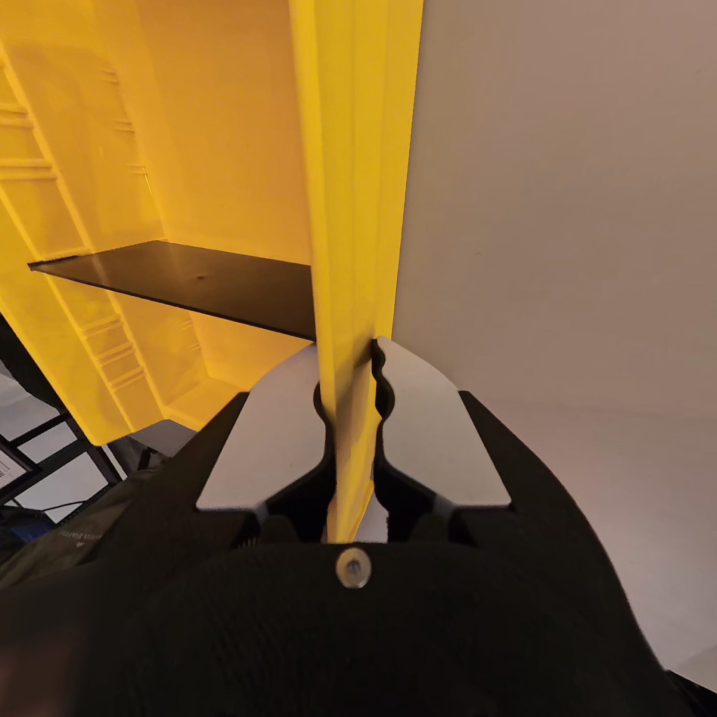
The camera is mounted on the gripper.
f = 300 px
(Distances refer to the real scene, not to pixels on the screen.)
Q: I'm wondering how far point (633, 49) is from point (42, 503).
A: 328.9 centimeters.
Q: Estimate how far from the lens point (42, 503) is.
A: 213.1 centimeters.
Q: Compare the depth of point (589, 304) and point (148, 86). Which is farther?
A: Point (148, 86).
